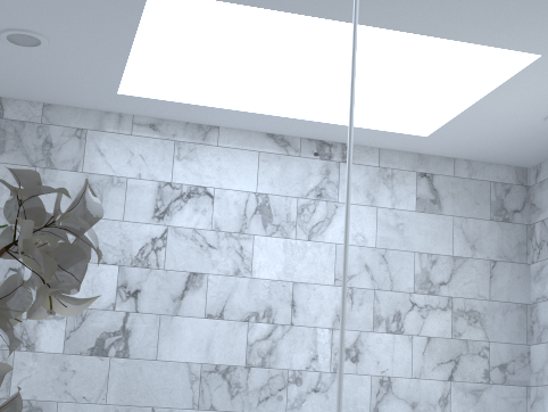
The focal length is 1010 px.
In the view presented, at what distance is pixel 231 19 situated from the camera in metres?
6.70

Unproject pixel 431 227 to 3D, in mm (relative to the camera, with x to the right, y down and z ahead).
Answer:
(982, 131, 6250)

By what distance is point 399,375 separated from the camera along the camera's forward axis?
5.69 m

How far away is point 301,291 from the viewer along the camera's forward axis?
5.97m

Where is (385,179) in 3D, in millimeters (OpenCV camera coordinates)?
(716, -170, 6411)

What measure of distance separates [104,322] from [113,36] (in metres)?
1.71

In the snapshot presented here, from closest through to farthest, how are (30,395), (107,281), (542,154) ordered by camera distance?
(30,395) → (107,281) → (542,154)

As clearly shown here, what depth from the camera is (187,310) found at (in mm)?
5886

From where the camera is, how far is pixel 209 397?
18.3 feet

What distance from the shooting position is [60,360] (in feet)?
18.7

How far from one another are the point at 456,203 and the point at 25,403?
2.85 meters

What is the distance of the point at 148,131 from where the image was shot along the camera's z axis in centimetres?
650

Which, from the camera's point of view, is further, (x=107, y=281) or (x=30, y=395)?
(x=107, y=281)

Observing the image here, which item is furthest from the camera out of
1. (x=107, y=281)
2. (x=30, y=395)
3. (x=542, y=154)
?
(x=542, y=154)

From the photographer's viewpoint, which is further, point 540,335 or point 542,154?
point 542,154

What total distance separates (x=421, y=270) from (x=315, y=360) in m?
0.89

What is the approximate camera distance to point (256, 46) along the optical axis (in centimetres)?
663

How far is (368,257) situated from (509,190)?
107cm

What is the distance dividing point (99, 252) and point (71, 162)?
18.7 ft

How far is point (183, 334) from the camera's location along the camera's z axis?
228 inches

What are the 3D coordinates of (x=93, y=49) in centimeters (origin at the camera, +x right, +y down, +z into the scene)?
(-110, -95, 619)

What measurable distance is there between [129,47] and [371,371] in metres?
2.42

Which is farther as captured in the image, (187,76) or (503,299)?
(187,76)
